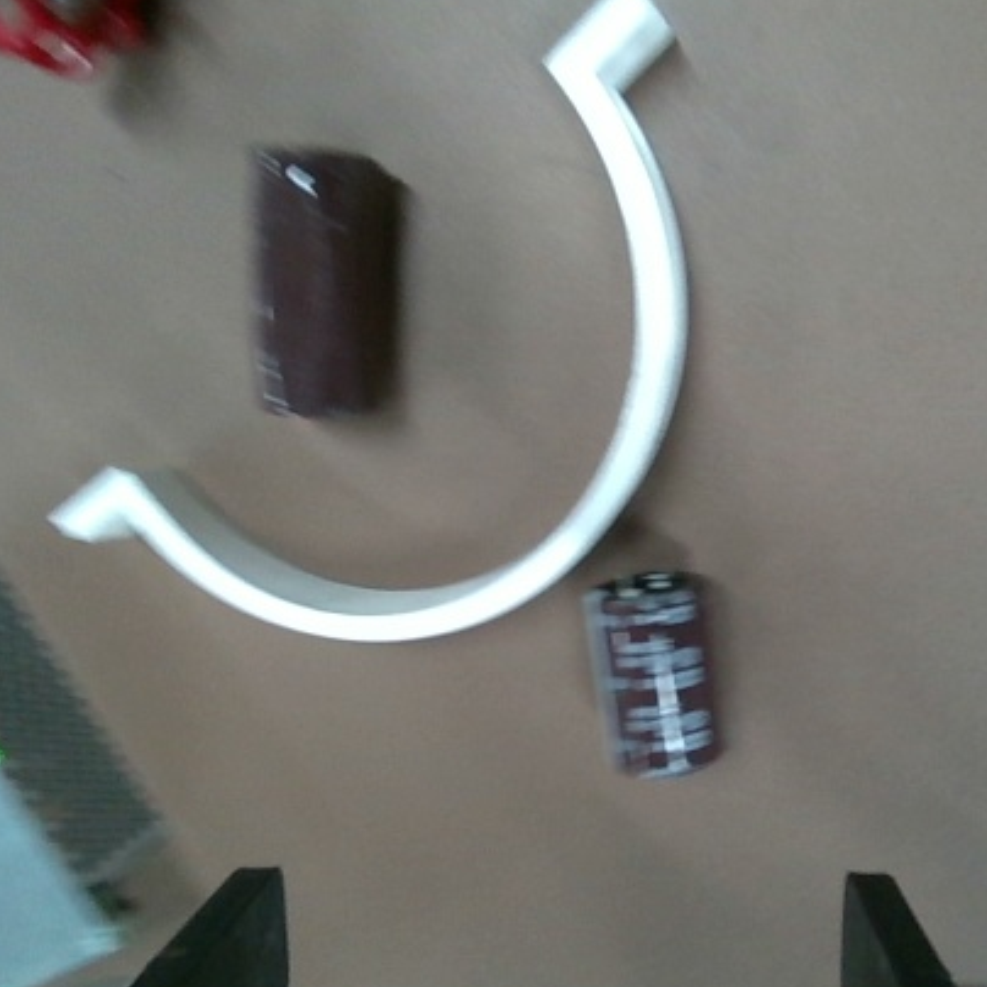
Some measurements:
Q: In top-left-origin pixel coordinates, would checking whether the y of the red valve is below the y of the dark brown block at (x=323, y=282) numerically return true?
A: yes
Q: Suppose you trimmed away the right half of the picture. Would most of the red valve remain?
A: yes
Q: Dragging a cursor across the photo from the left edge to the right edge, which would it pass first, the red valve or the dark brown block at (x=323, y=282)?
A: the red valve
Q: Suppose the dark brown block at (x=323, y=282) and a cup placed at the exact middle of the image trade positions. Which way does the dark brown block at (x=323, y=282) travel, left or right?
A: right
Q: Which is nearer to bumping into the top border of the picture: the red valve or the dark brown block at (x=323, y=282)?
A: the red valve
